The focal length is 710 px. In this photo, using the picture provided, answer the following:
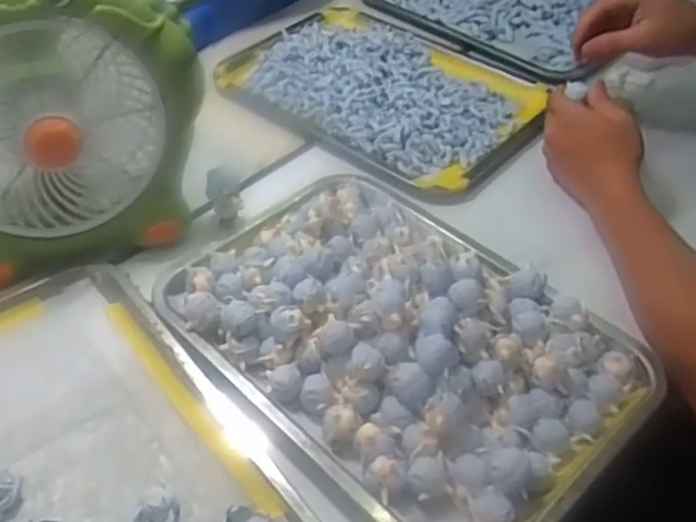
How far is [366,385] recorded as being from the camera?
1.718 feet

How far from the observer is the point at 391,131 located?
2.528ft

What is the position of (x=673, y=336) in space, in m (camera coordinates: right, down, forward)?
(0.262, 0.061, 0.615)

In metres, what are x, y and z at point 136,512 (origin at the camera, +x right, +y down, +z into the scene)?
(-0.141, 0.168, 0.461)

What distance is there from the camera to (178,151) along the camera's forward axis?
603mm

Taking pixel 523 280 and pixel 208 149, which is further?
pixel 208 149

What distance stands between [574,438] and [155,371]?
314 millimetres

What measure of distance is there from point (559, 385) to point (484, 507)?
0.110 metres

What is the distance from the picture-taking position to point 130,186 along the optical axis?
0.610 meters

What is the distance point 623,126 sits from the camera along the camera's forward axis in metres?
0.661

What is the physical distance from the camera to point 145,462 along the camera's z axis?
493 millimetres

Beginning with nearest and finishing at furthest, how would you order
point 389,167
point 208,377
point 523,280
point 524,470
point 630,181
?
point 524,470 < point 208,377 < point 523,280 < point 630,181 < point 389,167

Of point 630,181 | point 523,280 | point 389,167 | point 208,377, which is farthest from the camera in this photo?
point 389,167

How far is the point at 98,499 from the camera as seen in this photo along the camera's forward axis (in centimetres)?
46.6

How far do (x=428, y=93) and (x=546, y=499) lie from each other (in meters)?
0.491

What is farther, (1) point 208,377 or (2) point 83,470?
(1) point 208,377

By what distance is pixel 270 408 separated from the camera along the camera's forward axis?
1.727ft

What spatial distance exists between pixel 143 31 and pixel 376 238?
0.269 m

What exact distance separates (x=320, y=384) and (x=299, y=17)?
0.592 meters

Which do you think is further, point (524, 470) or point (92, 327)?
point (92, 327)

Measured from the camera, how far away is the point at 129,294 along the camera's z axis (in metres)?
0.584

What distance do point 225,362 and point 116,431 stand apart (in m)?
0.096

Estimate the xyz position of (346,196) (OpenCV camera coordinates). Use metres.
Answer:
(-0.003, -0.062, 0.690)
